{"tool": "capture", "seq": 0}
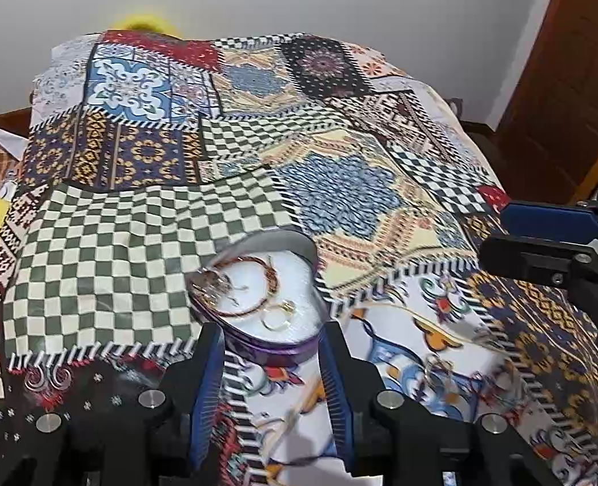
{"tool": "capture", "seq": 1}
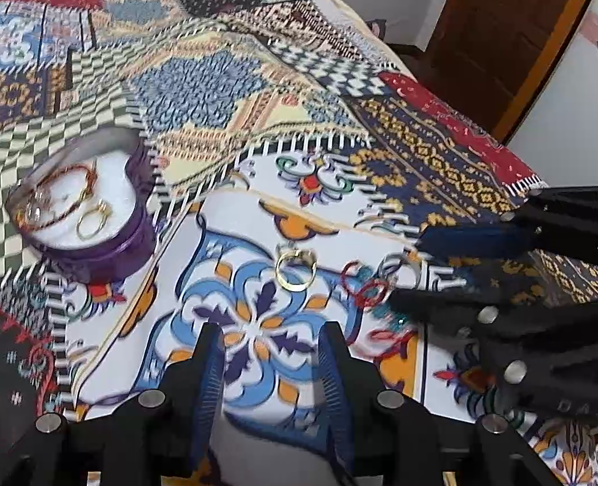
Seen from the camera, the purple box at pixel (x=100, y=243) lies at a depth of 15.1 centimetres.
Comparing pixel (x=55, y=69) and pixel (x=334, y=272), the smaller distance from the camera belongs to pixel (x=334, y=272).
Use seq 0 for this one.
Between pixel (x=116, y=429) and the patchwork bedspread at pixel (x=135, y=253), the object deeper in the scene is the patchwork bedspread at pixel (x=135, y=253).
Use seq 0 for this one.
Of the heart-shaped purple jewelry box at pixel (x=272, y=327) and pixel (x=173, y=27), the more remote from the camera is pixel (x=173, y=27).
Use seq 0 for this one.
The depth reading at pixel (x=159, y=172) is 37.7 centimetres.
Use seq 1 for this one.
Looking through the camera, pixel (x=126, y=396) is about 12.3 centimetres away.
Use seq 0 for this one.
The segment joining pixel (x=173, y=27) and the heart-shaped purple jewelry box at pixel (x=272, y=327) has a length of 127.4 centimetres.
